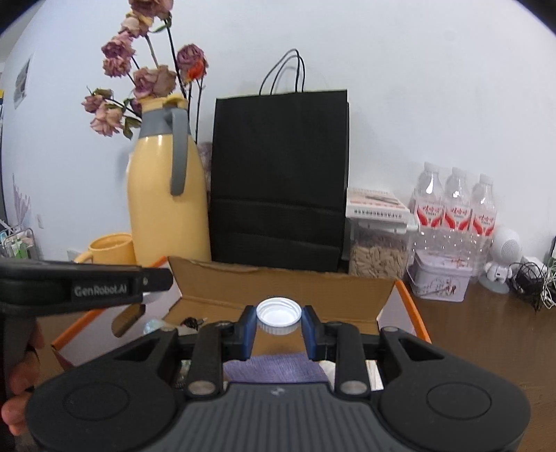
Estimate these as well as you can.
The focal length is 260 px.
How far into the scene is the surface at 229,234, counting from the camera? In m, please. Leave out the unit.
0.501
Which one is more in the foreground, the surface at 377,347 or the surface at 345,36?
surface at 377,347
Give the depth of the surface at 243,196 relative to the camera. In m, please. Leave out the unit.
0.471
Verify: the surface at 343,53 has smaller depth from the camera than the surface at 196,387.
No
depth of the surface at 455,323
In m, please. Leave out the unit.
0.322
